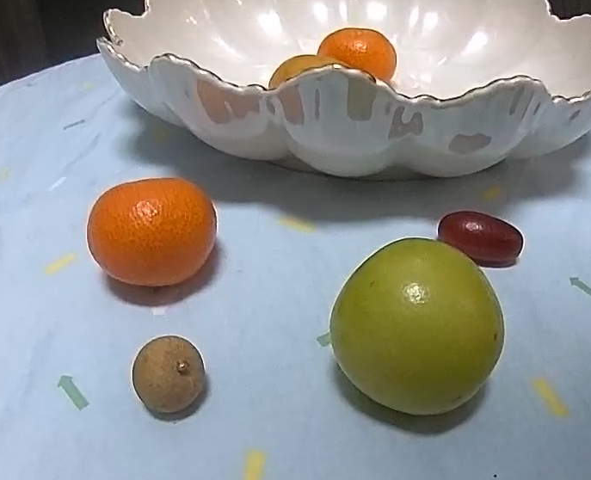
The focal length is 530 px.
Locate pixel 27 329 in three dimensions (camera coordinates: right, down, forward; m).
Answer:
(-0.100, 0.028, 0.179)

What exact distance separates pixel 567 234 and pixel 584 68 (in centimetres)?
11.9

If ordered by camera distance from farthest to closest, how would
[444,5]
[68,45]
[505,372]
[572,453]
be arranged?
[68,45], [444,5], [505,372], [572,453]

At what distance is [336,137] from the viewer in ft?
0.629

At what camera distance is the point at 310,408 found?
15.0 cm

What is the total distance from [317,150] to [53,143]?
0.596 ft

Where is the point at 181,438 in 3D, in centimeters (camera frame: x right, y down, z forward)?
(-3.4, 5.6, 14.3)

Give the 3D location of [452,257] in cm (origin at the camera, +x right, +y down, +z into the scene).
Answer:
(4.2, 0.4, 13.7)

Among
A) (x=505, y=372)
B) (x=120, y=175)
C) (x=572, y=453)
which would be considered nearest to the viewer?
(x=572, y=453)

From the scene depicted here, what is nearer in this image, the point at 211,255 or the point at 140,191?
the point at 140,191

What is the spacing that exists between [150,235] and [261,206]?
69mm

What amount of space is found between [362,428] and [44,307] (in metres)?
0.128

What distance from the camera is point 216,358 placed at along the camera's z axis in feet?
0.544

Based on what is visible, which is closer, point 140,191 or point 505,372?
point 505,372

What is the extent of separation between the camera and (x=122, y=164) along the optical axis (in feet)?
0.876

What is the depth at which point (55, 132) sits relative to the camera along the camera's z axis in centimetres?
30.6

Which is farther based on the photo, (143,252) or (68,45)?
(68,45)

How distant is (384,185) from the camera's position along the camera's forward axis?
9.41 inches

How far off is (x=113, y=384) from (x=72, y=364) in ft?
0.064

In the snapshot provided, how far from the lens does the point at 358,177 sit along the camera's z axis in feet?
0.736

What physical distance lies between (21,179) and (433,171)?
0.211m

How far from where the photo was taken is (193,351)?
0.496 ft

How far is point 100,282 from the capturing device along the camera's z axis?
0.197m
